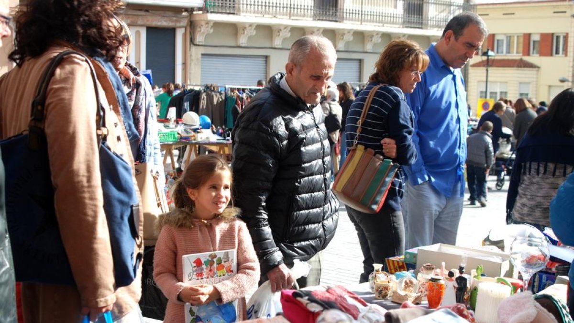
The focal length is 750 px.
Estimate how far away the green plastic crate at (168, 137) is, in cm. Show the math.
Edge pixels: (158, 137), (177, 136)
True span ~ 28.6 cm
Apparent span = sqrt((177 - 158)**2 + (137 - 136)**2) = 19 px
Depth = focal length * true span / apparent span = 750 * 28.6 / 19 = 1128.9 cm
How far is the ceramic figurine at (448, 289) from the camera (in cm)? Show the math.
Edge pixels: (449, 270), (448, 305)
True span ~ 15.9 cm
Apparent span = sqrt((449 - 448)**2 + (305 - 270)**2) = 35 px
Depth = focal length * true span / apparent span = 750 * 15.9 / 35 = 340.7 cm
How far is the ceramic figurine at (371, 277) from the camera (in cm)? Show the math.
Edge pixels: (381, 264), (371, 292)
True span ~ 14.2 cm
Apparent span = sqrt((381 - 371)**2 + (292 - 264)**2) = 30 px
Depth = focal length * true span / apparent span = 750 * 14.2 / 30 = 355.0 cm
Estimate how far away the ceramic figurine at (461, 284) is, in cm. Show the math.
Edge pixels: (461, 264), (461, 303)
True span ~ 17.8 cm
Apparent span = 303 - 264 = 39 px
Depth = focal length * true span / apparent span = 750 * 17.8 / 39 = 342.3 cm
